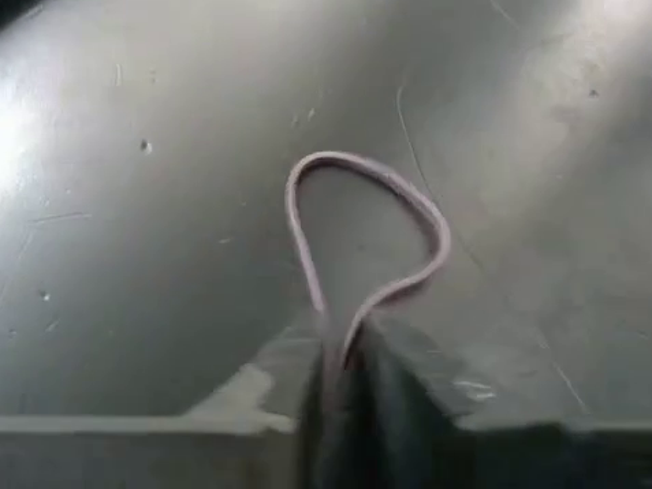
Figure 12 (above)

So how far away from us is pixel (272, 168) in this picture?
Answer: Around 92 millimetres
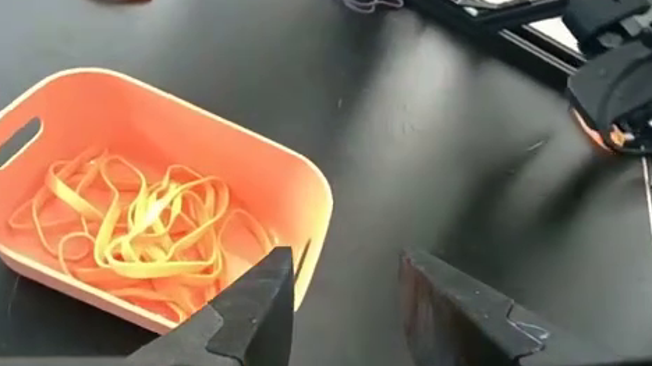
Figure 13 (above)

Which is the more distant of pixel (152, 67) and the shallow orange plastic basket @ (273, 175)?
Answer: Pixel (152, 67)
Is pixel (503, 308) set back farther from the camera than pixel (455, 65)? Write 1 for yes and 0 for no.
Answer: 0
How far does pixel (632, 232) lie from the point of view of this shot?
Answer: Around 394 millimetres
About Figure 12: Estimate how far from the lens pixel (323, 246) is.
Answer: Around 86 millimetres
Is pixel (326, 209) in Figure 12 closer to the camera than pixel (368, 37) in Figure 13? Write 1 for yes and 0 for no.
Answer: 1
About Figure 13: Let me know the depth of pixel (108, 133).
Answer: Around 243 millimetres
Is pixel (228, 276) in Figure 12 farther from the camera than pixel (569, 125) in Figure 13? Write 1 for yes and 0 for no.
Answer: 0
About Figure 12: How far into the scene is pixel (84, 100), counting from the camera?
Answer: Around 100 millimetres
